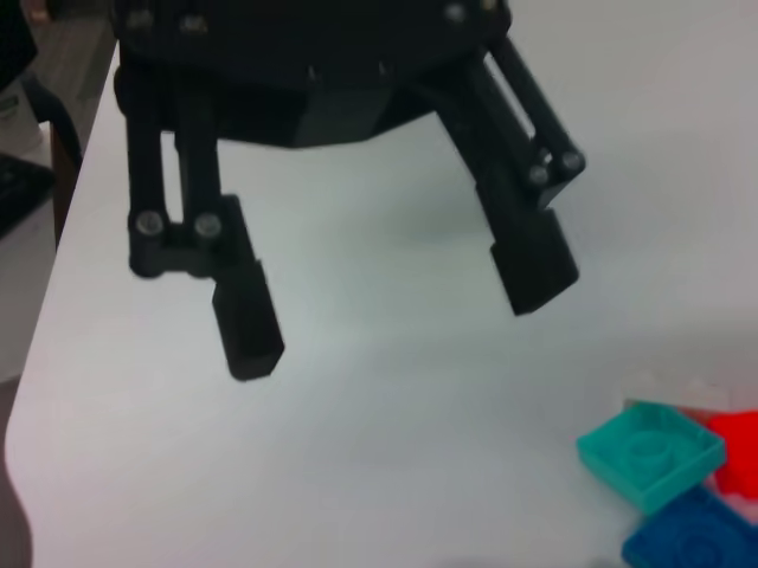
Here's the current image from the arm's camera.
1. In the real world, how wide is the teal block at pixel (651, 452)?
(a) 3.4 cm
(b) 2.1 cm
a
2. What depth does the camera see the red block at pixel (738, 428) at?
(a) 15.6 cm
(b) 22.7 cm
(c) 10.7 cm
b
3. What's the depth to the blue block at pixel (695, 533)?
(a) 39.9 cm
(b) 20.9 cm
b
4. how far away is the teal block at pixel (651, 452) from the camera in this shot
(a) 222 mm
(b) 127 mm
a
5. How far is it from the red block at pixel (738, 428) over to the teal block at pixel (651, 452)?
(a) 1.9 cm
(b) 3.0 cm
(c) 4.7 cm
b
